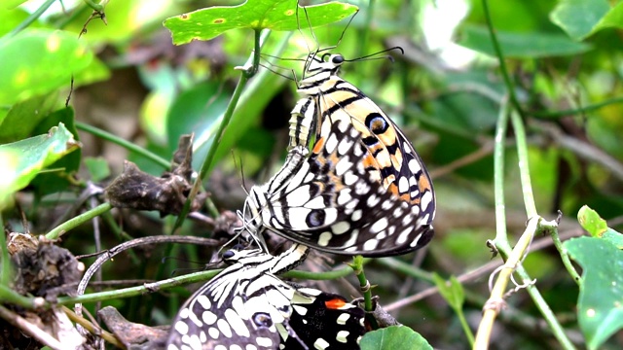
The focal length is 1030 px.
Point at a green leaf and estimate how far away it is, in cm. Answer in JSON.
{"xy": [522, 44], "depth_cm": 34.7}
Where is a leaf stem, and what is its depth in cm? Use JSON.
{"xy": [224, 123], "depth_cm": 24.1}
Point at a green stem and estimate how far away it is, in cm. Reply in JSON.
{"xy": [139, 288], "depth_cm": 22.8}
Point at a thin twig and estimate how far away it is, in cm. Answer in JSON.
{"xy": [477, 272], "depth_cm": 30.5}
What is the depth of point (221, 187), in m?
0.343
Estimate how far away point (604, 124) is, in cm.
41.9
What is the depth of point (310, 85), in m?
0.264
